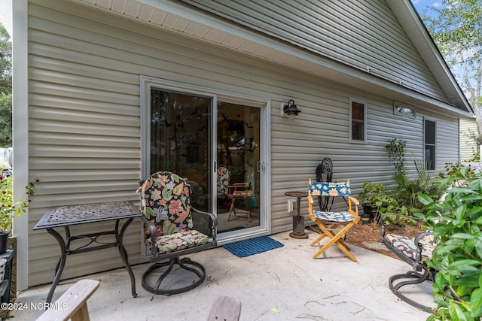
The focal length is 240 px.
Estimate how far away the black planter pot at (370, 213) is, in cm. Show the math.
Edge pixels: (371, 203), (371, 221)
Actual size: about 35.9 cm
Apparent size = 221 - 203 = 18 px
Distance = focal length * actual size / apparent size = 240 * 35.9 / 18 = 478.7 cm
